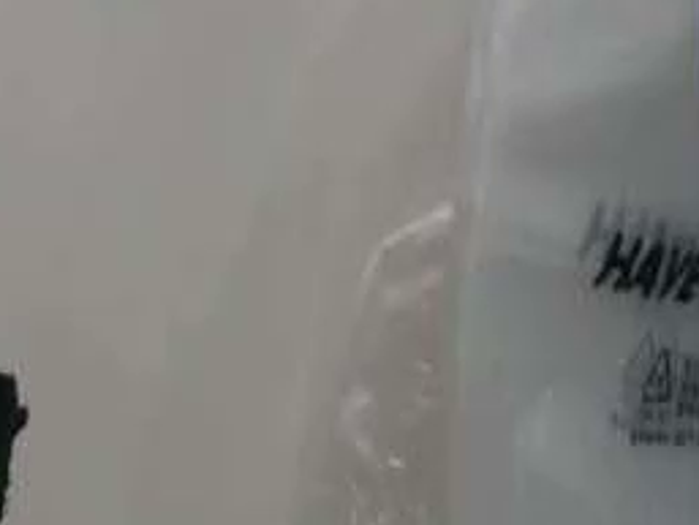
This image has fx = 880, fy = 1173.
- camera-to-point (645,131) distance: 31.9 centimetres.
- point (289,409) z distance from camera: 38.0 centimetres.
- camera depth of point (308,346): 37.7 centimetres.
- point (635,360) camera depth: 33.0 centimetres.
- distance camera to point (379,257): 37.6 centimetres.
